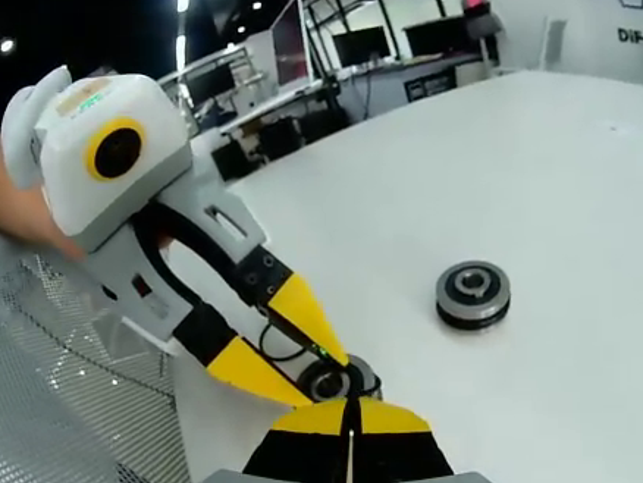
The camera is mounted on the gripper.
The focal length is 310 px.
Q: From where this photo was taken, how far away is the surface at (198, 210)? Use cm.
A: The surface at (198, 210) is at a depth of 14.5 cm.
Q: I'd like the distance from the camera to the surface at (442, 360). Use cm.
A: The range from the camera to the surface at (442, 360) is 14.2 cm.
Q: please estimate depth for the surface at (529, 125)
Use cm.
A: The surface at (529, 125) sits 36.3 cm from the camera.
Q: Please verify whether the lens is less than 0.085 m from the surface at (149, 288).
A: Nope
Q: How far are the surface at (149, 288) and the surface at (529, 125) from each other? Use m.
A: The distance of the surface at (149, 288) from the surface at (529, 125) is about 0.493 m.
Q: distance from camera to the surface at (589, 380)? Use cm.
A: The range from the camera to the surface at (589, 380) is 9.4 cm.
